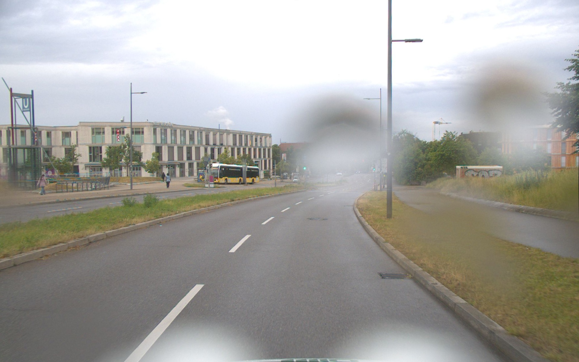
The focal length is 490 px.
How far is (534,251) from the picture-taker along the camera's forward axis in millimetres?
9011

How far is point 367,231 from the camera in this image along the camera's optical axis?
1468 cm

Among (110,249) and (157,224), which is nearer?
(110,249)

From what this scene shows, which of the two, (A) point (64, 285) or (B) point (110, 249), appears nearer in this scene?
(A) point (64, 285)

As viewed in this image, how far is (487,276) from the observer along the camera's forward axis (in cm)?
718

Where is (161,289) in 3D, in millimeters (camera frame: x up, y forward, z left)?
(-1445, 6618, 1807)

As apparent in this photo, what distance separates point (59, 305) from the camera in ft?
19.0

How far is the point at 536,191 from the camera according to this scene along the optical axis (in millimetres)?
19627

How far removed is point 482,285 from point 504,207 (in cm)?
1556

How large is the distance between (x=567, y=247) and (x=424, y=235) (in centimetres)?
319

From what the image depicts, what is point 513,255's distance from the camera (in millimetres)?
8739

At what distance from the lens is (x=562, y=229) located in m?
12.7

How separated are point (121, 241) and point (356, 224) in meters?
8.15

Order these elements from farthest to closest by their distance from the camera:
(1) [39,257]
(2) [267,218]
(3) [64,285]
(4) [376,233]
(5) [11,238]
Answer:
(2) [267,218]
(4) [376,233]
(5) [11,238]
(1) [39,257]
(3) [64,285]

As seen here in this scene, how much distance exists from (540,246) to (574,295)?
4.36 meters

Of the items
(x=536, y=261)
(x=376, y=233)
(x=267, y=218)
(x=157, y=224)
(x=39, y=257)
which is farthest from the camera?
(x=267, y=218)

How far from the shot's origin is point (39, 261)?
8589mm

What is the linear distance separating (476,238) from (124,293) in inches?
312

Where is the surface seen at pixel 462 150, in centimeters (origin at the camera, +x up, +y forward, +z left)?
(347, 6486, -2238)

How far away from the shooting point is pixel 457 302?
5.92 metres

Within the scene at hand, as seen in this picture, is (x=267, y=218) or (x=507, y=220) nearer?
(x=507, y=220)

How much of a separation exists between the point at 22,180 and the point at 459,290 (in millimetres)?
66078

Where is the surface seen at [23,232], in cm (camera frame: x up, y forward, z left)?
(-123, 1162, 645)
